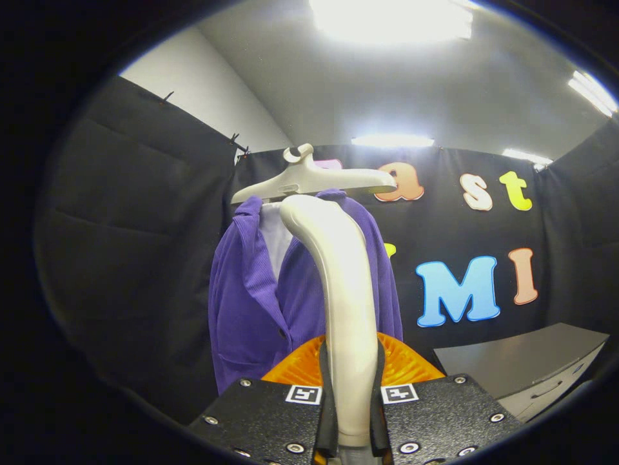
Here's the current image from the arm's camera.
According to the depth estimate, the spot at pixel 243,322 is 1.1 feet from the camera.
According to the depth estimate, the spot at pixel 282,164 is 3.6 feet from the camera.
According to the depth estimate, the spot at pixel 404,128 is 7.4 feet from the camera.
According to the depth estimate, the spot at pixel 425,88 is 4.8 feet from the camera.
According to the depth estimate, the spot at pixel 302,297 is 1.0 feet from the camera.
